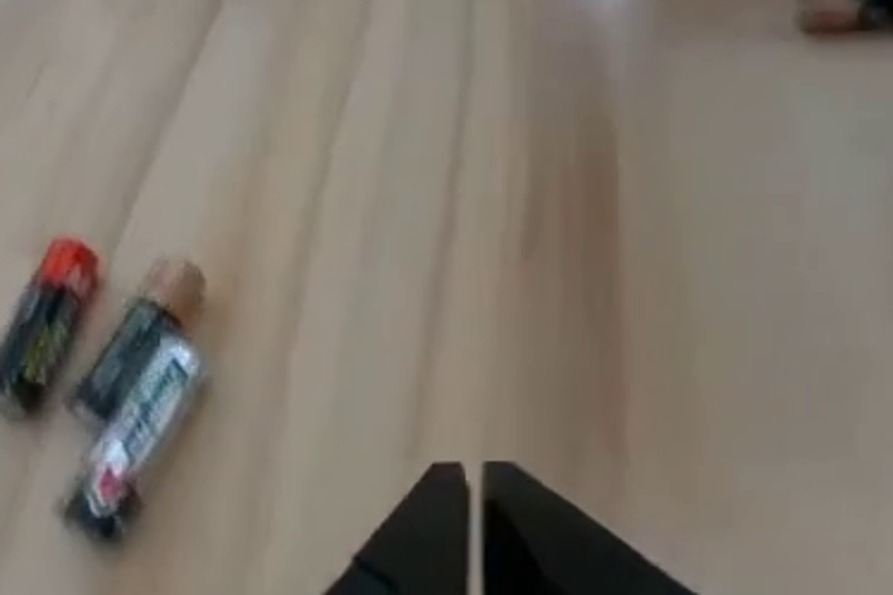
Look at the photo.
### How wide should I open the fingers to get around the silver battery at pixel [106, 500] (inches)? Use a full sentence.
The breadth of the silver battery at pixel [106, 500] is about 0.5 inches.

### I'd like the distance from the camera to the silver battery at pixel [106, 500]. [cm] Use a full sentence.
In camera coordinates, the silver battery at pixel [106, 500] has a depth of 16.8 centimeters.

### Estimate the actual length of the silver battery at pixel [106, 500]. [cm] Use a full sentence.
Tip to tip, the silver battery at pixel [106, 500] measures about 5.0 centimeters.

